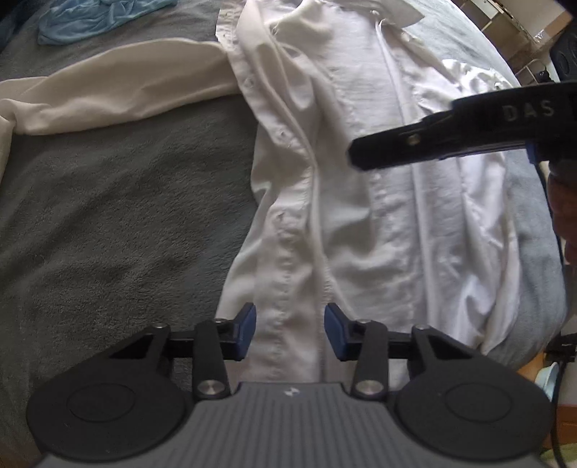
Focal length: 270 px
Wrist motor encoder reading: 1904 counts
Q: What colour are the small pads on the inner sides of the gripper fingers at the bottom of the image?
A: The small pads are blue.
Q: Point (515,317) from the point at (119,215), distance, in cm? Format: JSON
A: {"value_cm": 43.0}
Q: camera to point (377,125) distance pls
Measure in cm. Format: JSON
A: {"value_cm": 23.7}
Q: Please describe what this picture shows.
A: A rumpled, light-coloured garment lies spread on a dark grey fabric surface, with black gripper fingers at the bottom of the view and another dark, blurred device reaching in from the right.
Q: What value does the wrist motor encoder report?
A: 1904 counts
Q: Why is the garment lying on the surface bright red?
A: The garment is not bright red; it is a pale, whitish colour.
